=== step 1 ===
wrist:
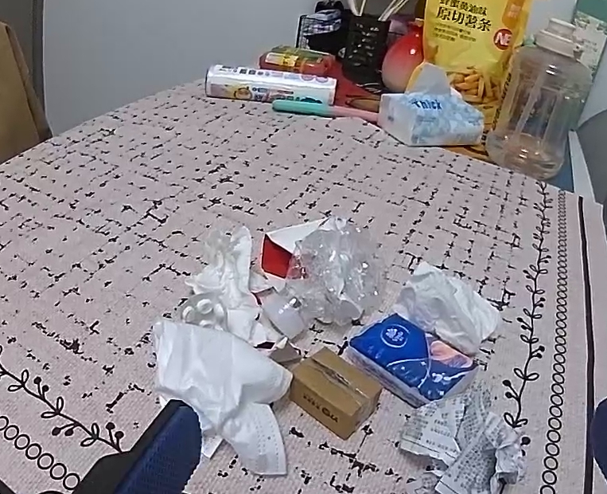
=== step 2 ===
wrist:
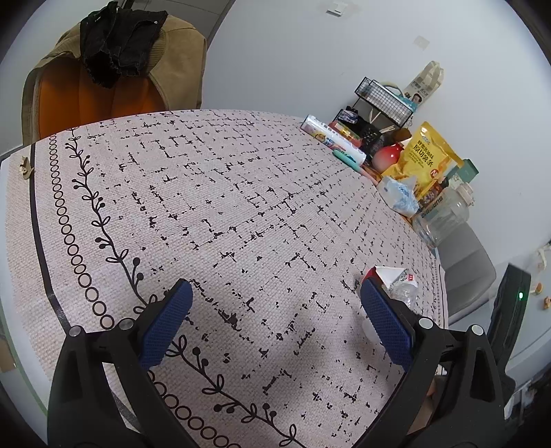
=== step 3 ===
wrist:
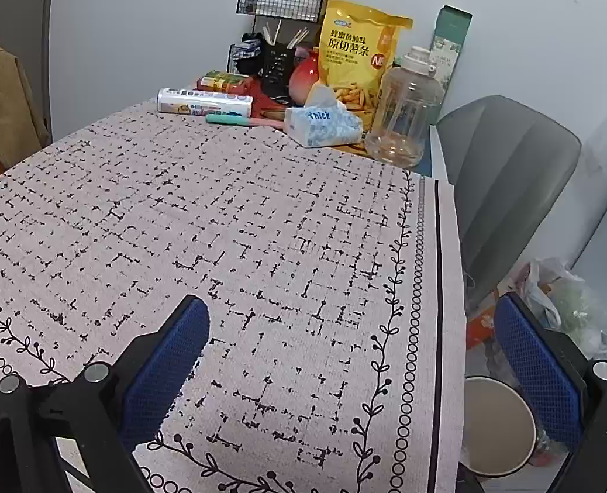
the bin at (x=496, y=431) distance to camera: 67.1 centimetres.
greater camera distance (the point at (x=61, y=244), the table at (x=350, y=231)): The table at (x=350, y=231).
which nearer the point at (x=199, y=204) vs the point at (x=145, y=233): The point at (x=145, y=233).
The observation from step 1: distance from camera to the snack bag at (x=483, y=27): 72.8 centimetres.
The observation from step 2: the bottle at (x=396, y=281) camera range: 21.0 centimetres.
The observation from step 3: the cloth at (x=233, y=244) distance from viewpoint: 40.9 centimetres.
